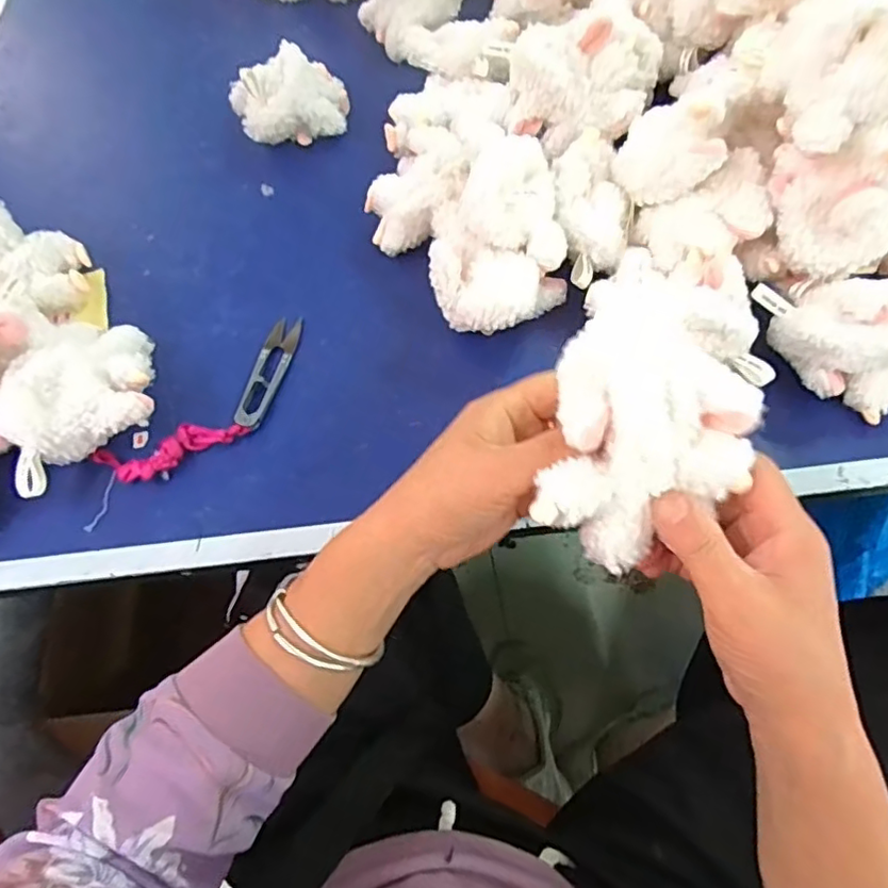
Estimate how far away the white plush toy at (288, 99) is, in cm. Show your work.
Opposite edges: (228, 95), (348, 95)
Actual size ~ 11.2 cm
Apparent size = 348 - 228 = 120 px
Focal length ~ 630 px
Distance = focal length * actual size / apparent size = 630 * 11.2 / 120 = 58.8 cm
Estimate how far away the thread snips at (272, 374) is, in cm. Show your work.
Opposite edges: (299, 318), (249, 429)
Actual size ~ 9.2 cm
Apparent size = sqrt((299 - 249)**2 + (429 - 318)**2) = 122 px
Distance = focal length * actual size / apparent size = 630 * 9.2 / 122 = 47.5 cm
